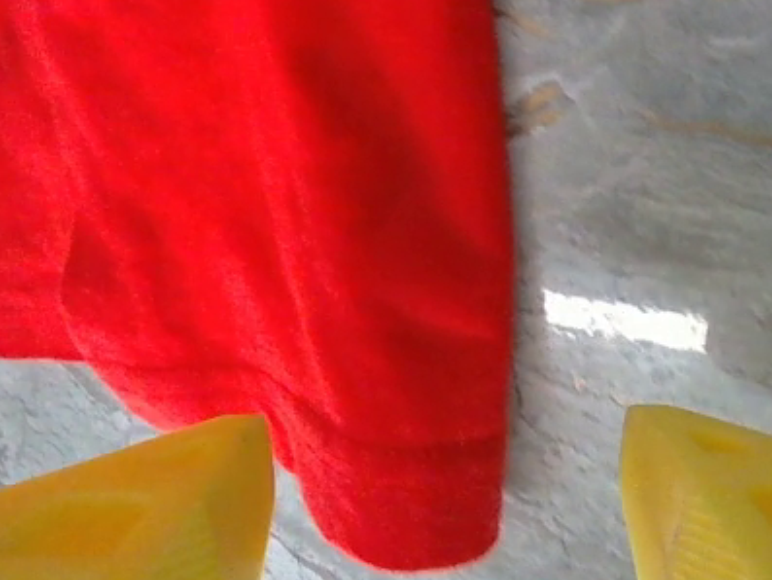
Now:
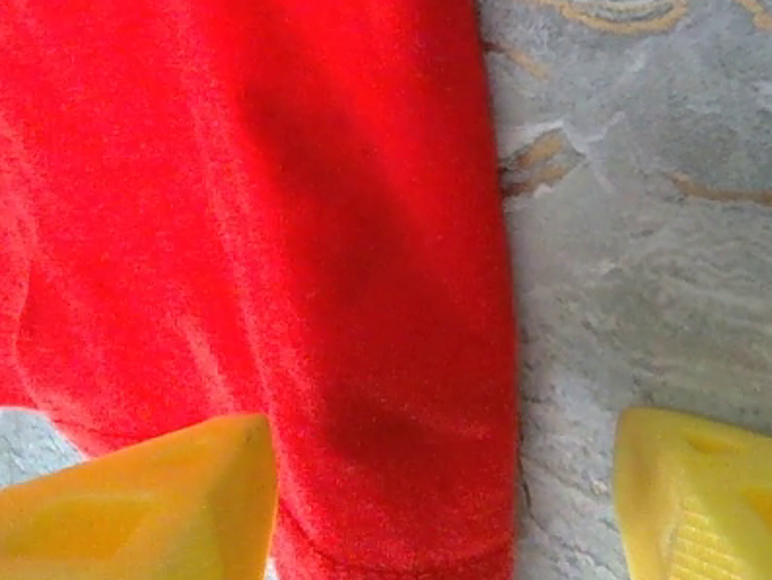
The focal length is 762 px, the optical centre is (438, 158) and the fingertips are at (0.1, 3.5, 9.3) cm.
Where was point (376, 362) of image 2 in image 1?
[398, 276]
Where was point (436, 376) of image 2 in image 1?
[447, 287]
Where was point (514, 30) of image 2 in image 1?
[520, 0]
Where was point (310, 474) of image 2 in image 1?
[338, 370]
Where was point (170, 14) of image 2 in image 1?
out of view
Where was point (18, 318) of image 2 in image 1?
[60, 269]
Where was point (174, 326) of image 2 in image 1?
[211, 264]
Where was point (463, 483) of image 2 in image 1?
[467, 375]
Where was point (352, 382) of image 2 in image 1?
[377, 291]
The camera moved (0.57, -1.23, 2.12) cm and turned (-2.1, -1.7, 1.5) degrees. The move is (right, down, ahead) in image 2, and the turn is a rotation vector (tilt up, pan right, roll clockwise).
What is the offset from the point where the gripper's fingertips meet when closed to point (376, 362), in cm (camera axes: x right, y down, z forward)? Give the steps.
Same point in image 1: (398, 276)
Lens distortion: small
Without the rotation = (398, 276) rotated by (2.1, 1.7, -1.5) degrees = (424, 248)
Parallax in y = 248 − 362 = -114 px
Pixels from centre = 248 − 158 = 90 px
Depth = (focal length × move down − pixels from centre × move ahead) ÷ parallax = (762 × (-1.23) − 90 × 2.12) ÷ (-114) = (-937.26 − 190.8) ÷ (-114) = -1128.06 ÷ (-114) = 9.9 cm
Right of the camera = (x − centre x) × depth ÷ focal length = (376 − 438) × 9.9 ÷ 762 = -0.8 cm
Down from the camera = (y − centre y) × depth ÷ focal length = (362 − 158) × 9.9 ÷ 762 = 2.7 cm
From the fingertips = (right, down, depth) − fingertips = (-0.8, 2.7, 9.9) − (0.1, 3.5, 9.3) = (-0.9, -0.8, 0.6) cm
Would the fingertips close on that exact spot? maybe
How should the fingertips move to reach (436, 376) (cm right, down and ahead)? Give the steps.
Same point in image 1: (447, 287)
Lens distortion: small
Without the rotation = (447, 287) rotated by (2.1, 1.7, -1.5) degrees = (473, 258)
Parallax in y = 258 − 376 = -118 px
Pixels from centre = 258 − 158 = 100 px
Depth = (focal length × move down − pixels from centre × move ahead) ÷ parallax = (762 × (-1.23) − 100 × 2.12) ÷ (-118) = (-937.26 − 212) ÷ (-118) = -1149.26 ÷ (-118) = 9.7 cm
Right of the camera = (x − centre x) × depth ÷ focal length = (436 − 438) × 9.7 ÷ 762 = 0.0 cm
Down from the camera = (y − centre y) × depth ÷ focal length = (376 − 158) × 9.7 ÷ 762 = 2.8 cm
From the fingertips = (right, down, depth) − fingertips = (0.0, 2.8, 9.7) − (0.1, 3.5, 9.3) = (-0.1, -0.7, 0.4) cm
Would the fingertips close on that exact spot? maybe
